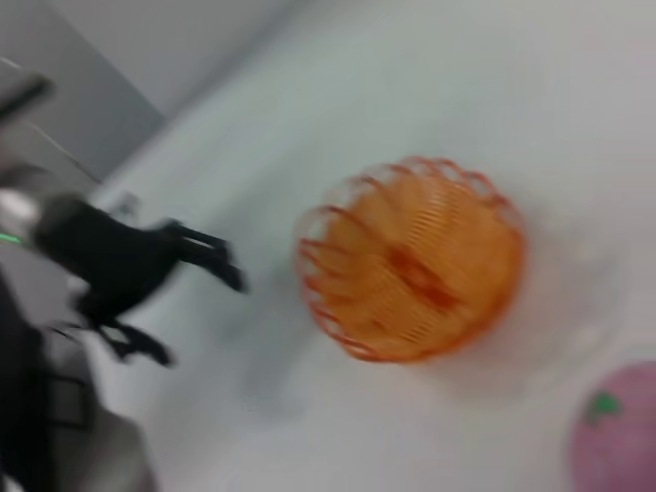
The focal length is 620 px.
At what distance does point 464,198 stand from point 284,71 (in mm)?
429

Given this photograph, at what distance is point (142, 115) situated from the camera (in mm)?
1204

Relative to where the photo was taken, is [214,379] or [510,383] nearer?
[510,383]

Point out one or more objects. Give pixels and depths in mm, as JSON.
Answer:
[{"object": "basket", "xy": [414, 256], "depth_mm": 405}]

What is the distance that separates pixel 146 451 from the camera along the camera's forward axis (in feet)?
1.49

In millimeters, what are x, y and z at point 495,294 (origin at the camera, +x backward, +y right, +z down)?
(-343, 89, 26)

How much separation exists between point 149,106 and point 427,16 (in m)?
0.42

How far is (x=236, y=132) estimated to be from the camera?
71.2 centimetres

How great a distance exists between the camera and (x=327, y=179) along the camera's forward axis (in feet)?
1.78

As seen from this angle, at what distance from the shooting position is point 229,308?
0.51 m

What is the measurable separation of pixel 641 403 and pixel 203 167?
0.54 m

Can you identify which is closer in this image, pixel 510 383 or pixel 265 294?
pixel 510 383

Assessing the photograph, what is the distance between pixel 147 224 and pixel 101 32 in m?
0.28

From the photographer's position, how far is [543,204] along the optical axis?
38.7 centimetres

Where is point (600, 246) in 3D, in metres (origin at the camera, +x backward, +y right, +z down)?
(-0.344, 0.146, -0.001)

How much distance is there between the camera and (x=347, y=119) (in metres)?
0.59

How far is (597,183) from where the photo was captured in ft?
1.22

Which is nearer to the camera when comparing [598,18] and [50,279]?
[598,18]
